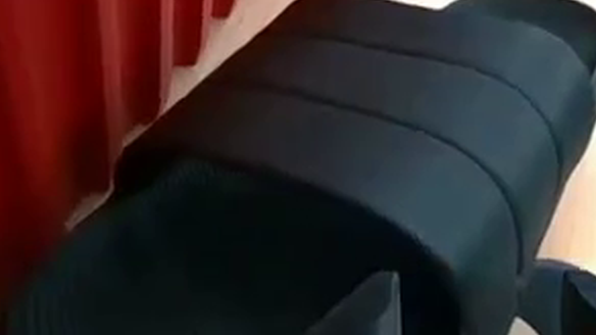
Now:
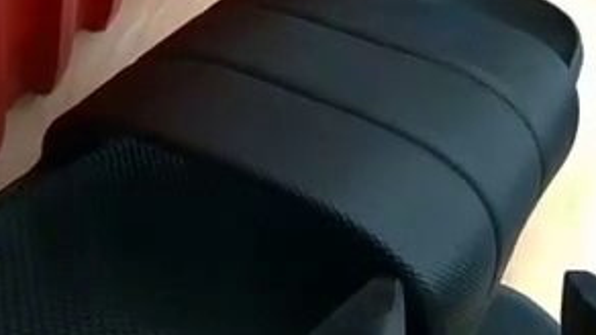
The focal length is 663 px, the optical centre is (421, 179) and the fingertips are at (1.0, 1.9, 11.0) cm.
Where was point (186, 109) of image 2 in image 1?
[235, 129]
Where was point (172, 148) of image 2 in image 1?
[232, 164]
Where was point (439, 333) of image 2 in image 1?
[467, 313]
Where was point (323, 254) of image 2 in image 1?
[370, 245]
